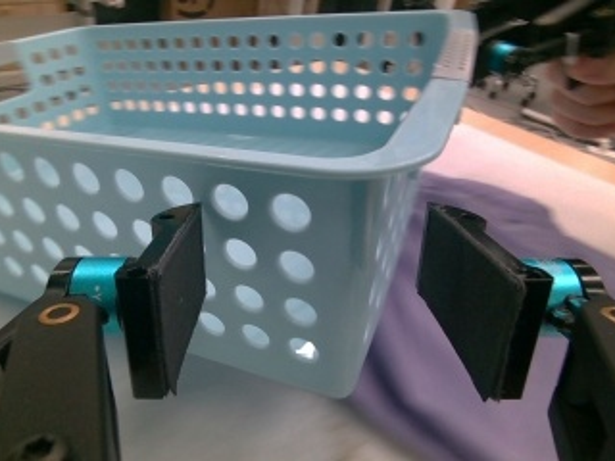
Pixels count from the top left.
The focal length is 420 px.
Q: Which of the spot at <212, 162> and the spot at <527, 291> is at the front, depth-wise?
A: the spot at <527, 291>
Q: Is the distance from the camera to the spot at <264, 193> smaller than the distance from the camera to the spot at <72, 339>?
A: nope
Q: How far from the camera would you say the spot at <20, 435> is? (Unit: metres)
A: approximately 0.045 m
